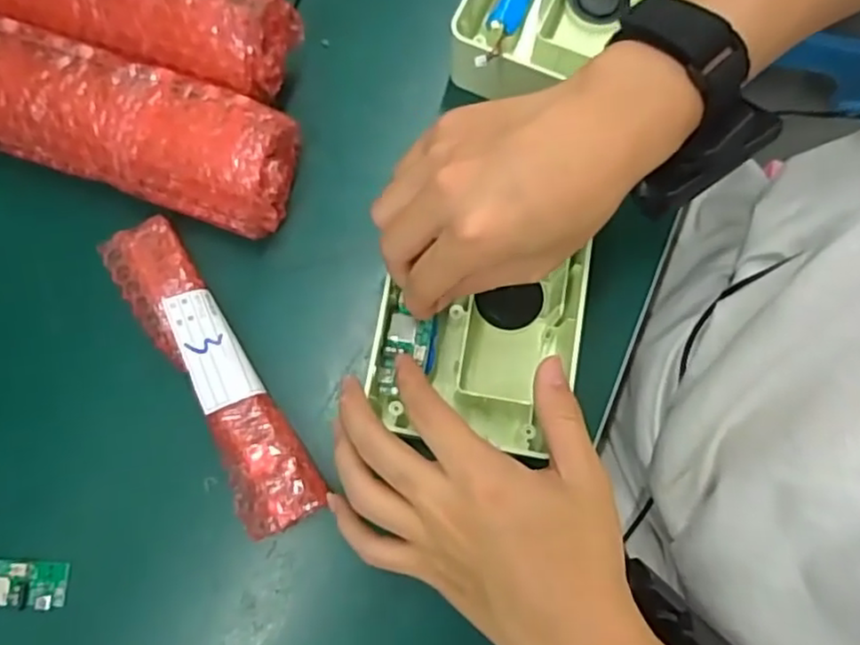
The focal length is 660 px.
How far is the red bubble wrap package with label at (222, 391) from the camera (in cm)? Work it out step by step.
Endpoints: (127, 229), (295, 524)
Actual size ≈ 19.3 cm
Size in pixels = sqrt((295 - 127)^2 + (524 - 229)^2) = 339 px
Depth = focal length * actual size / size in pixels = 660 * 19.3 / 339 = 37.6 cm
